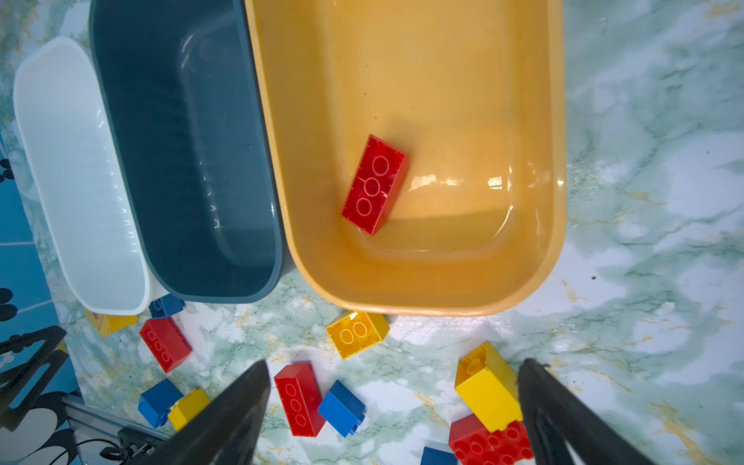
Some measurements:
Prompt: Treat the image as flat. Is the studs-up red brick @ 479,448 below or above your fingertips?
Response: Below

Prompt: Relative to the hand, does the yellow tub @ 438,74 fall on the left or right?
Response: Right

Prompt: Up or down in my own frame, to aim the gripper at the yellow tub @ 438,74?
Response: Up

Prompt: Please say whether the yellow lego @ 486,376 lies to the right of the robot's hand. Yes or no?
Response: Yes

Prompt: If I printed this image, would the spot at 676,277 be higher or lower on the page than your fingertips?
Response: Higher

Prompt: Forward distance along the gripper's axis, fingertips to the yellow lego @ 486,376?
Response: 5.6 centimeters

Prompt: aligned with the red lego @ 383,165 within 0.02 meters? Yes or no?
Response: No

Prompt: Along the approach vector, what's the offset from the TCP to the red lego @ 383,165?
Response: 12.4 centimeters

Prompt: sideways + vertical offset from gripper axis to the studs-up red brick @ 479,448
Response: Right 7.0 centimeters, down 15.0 centimeters

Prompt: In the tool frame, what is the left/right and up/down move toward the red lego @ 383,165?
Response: Left 0.3 centimeters, up 4.0 centimeters

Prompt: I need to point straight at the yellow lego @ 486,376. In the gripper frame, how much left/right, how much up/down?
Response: Right 6.8 centimeters, down 8.2 centimeters

